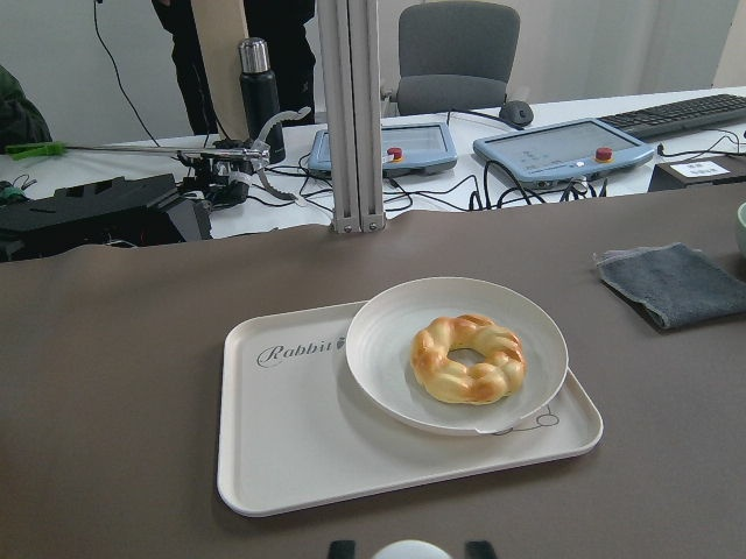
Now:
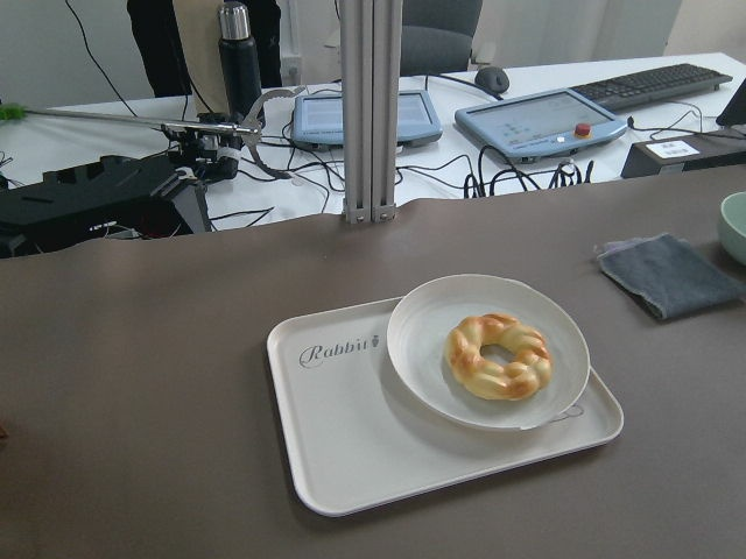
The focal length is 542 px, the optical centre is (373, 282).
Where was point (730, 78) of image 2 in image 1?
out of view
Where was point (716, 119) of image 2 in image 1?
out of view
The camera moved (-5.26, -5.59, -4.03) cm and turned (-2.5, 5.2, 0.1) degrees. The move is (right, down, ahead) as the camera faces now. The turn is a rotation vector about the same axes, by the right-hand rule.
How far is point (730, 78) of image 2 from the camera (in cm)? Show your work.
Same point in image 1: out of view, so can't triangulate
Estimated depth ≈ 132.7 cm
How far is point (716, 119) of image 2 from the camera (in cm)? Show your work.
Same point in image 1: out of view, so can't triangulate
Estimated depth ≈ 119.2 cm
